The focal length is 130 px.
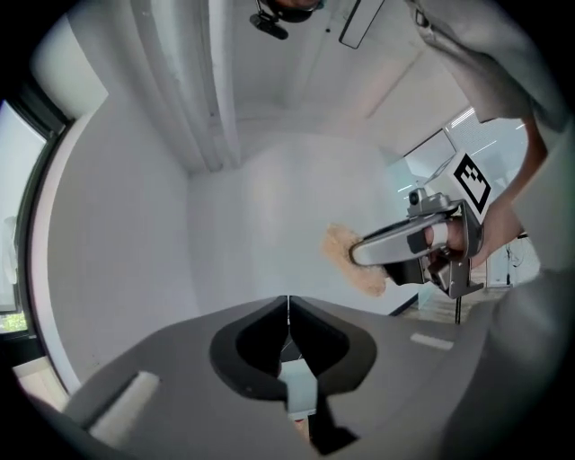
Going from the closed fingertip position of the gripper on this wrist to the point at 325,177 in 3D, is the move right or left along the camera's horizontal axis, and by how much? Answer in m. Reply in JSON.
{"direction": "right", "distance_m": 0.346}

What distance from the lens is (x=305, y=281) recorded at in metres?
1.03

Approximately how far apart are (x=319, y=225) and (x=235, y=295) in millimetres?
869

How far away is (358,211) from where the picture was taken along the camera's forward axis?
1183 mm

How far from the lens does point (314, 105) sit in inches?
39.05

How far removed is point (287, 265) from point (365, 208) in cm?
90.8

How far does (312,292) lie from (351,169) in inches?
48.98

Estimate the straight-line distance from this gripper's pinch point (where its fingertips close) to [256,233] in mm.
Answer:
954

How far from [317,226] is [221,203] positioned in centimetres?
81.4

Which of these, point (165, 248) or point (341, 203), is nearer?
point (165, 248)

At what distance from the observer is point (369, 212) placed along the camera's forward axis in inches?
47.43

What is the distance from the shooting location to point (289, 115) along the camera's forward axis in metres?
1.06

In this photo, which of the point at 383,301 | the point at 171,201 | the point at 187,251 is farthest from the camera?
the point at 383,301

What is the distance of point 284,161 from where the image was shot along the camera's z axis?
3.800 feet

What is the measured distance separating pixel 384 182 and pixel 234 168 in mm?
1591

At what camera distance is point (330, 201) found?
1152 mm

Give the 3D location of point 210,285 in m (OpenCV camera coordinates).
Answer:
(-0.597, 0.432, 0.928)

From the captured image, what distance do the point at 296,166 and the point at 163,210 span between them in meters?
1.11

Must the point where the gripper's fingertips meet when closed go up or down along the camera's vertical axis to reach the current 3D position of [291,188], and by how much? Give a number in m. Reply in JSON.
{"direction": "up", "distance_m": 0.409}

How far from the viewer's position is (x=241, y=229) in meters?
1.02

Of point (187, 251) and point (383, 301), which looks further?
point (383, 301)

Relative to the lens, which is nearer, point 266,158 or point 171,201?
point 171,201

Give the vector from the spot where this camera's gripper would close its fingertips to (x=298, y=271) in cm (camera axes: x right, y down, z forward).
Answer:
(7.9, 27.5, 92.0)

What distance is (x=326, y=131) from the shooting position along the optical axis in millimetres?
1273

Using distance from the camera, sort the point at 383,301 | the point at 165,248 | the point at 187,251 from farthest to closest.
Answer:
the point at 383,301
the point at 187,251
the point at 165,248

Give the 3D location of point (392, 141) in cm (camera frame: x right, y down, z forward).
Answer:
(142.1, -120.5, 137.3)

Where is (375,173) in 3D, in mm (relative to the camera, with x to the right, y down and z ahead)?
(983, -631, 1304)
